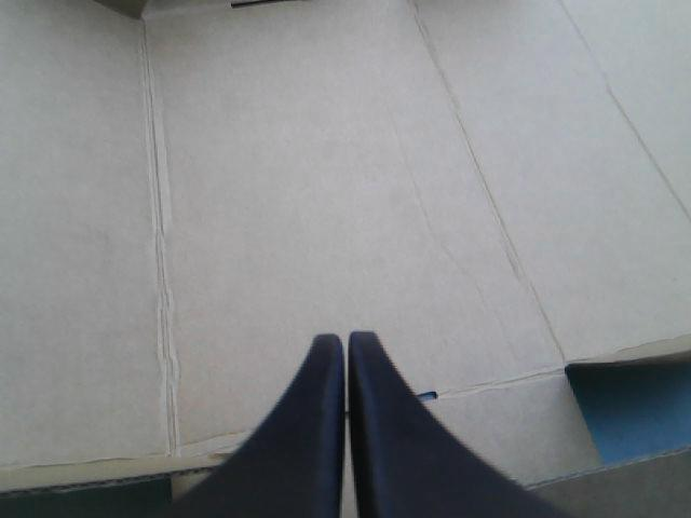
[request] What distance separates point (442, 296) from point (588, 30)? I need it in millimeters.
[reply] 204 mm or so.
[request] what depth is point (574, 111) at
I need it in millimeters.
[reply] The depth is 304 mm.
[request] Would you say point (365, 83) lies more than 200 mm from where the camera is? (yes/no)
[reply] Yes.
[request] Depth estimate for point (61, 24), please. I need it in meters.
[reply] I'd say 0.339 m.
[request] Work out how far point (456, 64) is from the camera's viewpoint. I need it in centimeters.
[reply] It's 32.2 cm away.
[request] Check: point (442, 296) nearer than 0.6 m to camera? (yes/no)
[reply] Yes.
